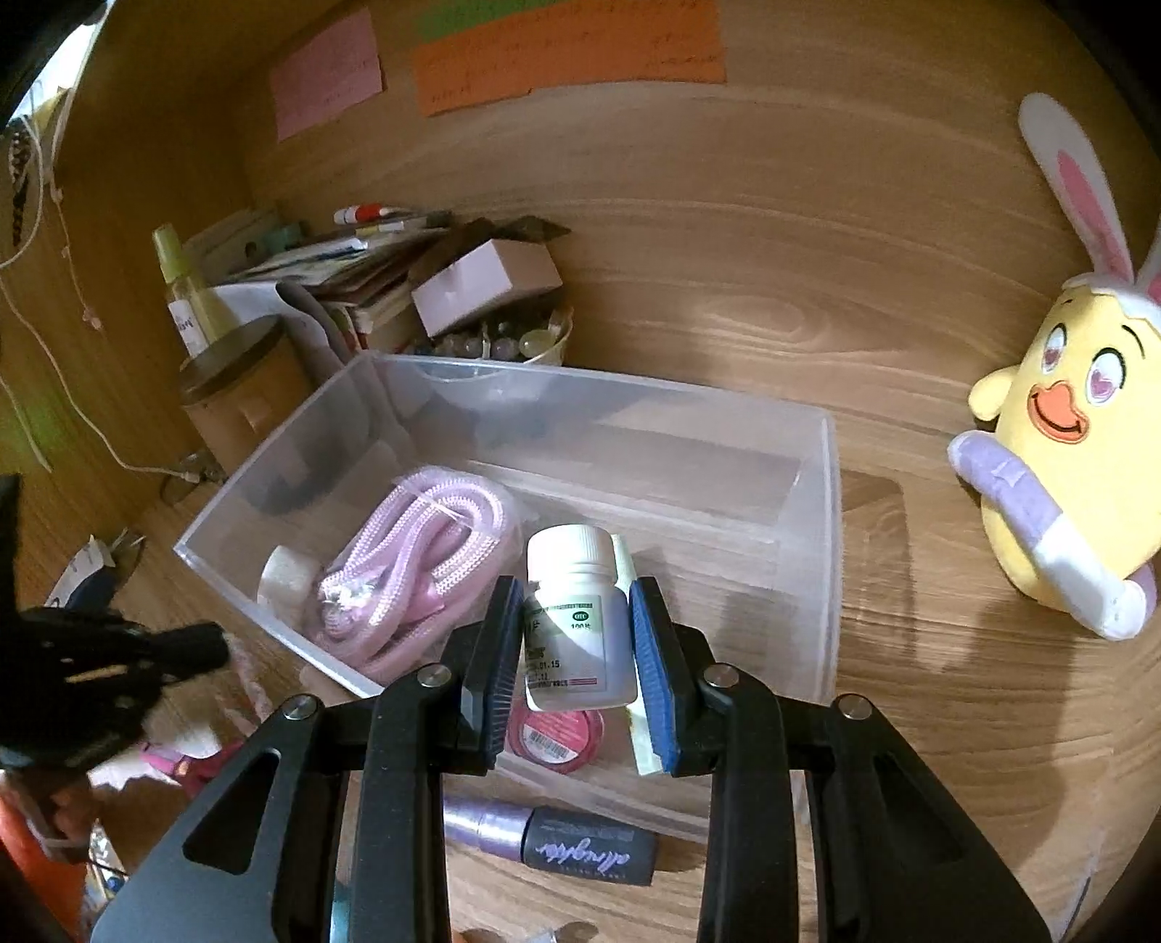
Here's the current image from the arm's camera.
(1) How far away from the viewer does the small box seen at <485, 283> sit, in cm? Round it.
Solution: 24 cm
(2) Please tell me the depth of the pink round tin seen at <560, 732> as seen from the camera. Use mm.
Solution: 145 mm
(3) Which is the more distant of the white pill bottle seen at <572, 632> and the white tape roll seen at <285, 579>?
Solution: the white tape roll
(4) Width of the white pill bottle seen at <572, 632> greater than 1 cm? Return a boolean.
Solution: true
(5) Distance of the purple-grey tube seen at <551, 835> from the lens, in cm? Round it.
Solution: 11 cm
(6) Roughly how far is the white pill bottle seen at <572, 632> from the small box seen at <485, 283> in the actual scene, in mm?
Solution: 209 mm
